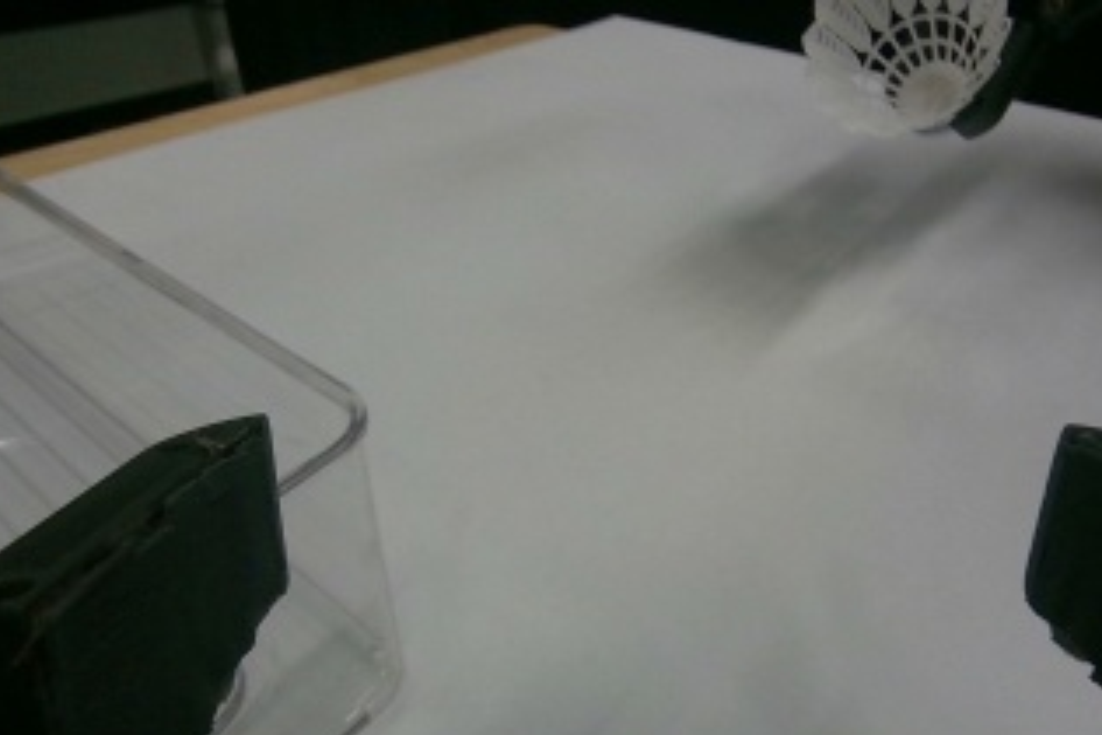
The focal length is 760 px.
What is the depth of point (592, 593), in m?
0.196
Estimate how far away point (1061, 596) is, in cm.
8.3
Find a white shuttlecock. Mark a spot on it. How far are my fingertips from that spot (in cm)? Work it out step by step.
Where the fingertips would meet: at (649, 470), depth ≈ 11.4 cm
White shuttlecock: at (907, 54), depth ≈ 27.7 cm
Ahead = object depth - fingertip depth = 27.7 - 11.4 = 16.3 cm
Right of the fingertips ≈ 10.9 cm
Down from the fingertips ≈ -14.2 cm
Total distance = √(ahead² + right² + down²) = √(16.3² + 10.9² + (-14.2)²) = 24.2 cm
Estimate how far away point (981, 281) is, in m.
0.333
